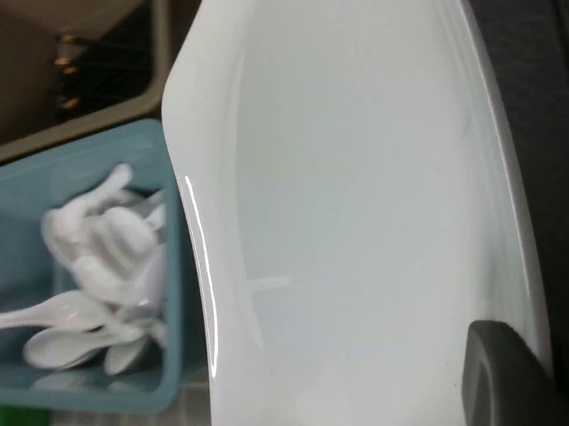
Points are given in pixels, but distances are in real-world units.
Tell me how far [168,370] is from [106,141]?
19.8 centimetres

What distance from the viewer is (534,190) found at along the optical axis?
13.17 inches

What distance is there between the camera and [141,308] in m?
0.47

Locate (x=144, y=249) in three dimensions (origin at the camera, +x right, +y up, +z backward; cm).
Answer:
(-12.8, -3.4, -49.8)

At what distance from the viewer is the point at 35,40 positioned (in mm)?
643

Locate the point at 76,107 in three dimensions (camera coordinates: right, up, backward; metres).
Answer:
(-0.233, 0.118, -0.621)

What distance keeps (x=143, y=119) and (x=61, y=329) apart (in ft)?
0.80

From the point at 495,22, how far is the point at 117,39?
0.40 metres

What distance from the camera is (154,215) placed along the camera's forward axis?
0.50 m

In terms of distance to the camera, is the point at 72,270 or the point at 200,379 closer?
the point at 200,379

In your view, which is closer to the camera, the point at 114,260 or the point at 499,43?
the point at 499,43

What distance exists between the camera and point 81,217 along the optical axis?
547 millimetres

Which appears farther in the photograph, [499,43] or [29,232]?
[29,232]

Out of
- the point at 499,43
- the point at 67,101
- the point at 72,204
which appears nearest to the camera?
the point at 499,43

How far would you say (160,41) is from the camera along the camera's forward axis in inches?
17.07

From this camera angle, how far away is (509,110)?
35.1 cm

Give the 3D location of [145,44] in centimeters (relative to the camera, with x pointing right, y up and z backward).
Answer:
(-14.2, 17.4, -56.6)

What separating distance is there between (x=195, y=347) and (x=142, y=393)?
0.05 meters

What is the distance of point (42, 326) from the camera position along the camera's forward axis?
0.58 m

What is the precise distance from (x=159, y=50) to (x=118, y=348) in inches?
10.16

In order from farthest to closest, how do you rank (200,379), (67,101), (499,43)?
(67,101)
(200,379)
(499,43)

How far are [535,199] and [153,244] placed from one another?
0.32 m

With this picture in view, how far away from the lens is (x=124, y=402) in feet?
1.30
